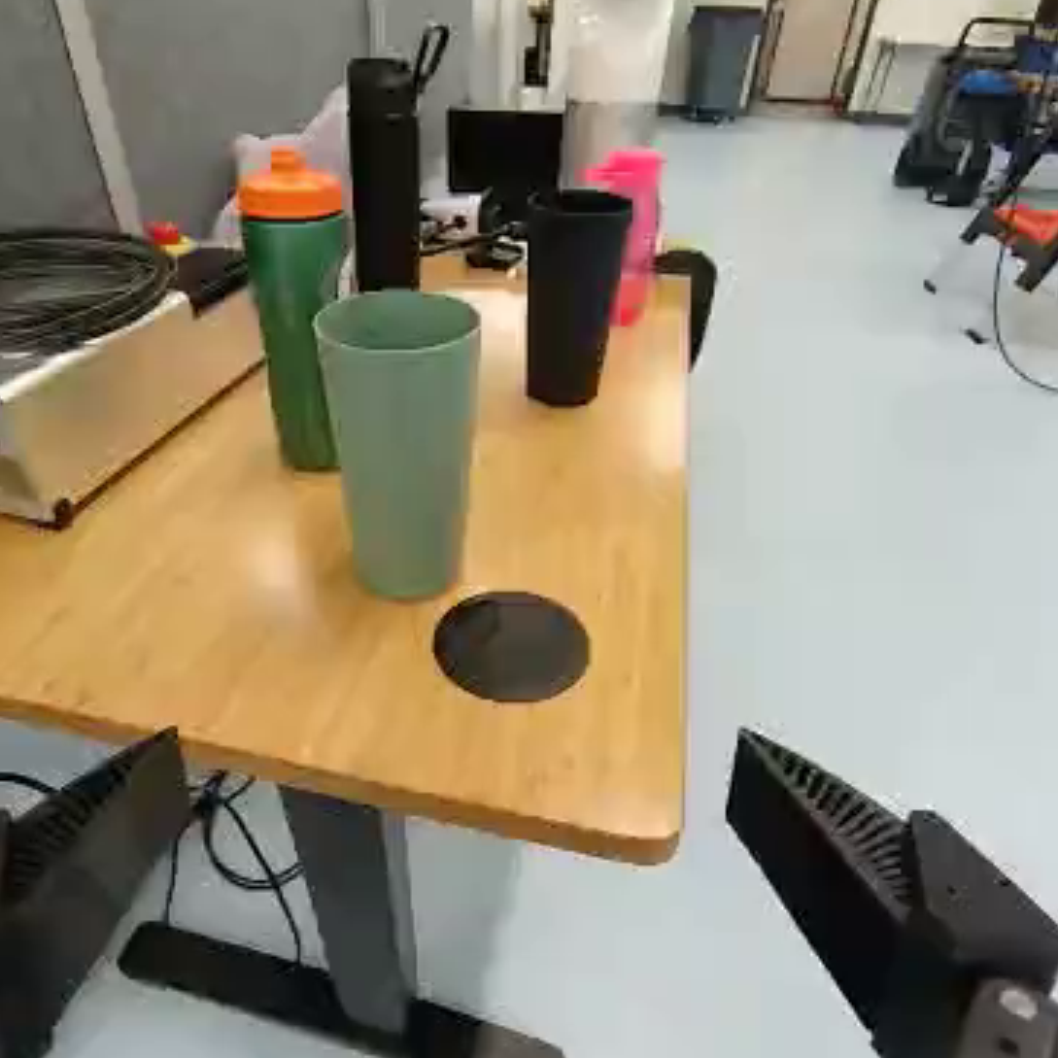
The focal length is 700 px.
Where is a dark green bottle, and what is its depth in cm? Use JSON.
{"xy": [290, 202], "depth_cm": 43.3}
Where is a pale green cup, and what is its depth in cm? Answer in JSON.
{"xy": [392, 441], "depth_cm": 36.1}
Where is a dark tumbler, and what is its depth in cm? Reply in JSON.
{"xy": [581, 225], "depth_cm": 53.5}
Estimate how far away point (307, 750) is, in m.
0.35
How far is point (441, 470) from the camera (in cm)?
38.3
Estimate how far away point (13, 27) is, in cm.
59.2
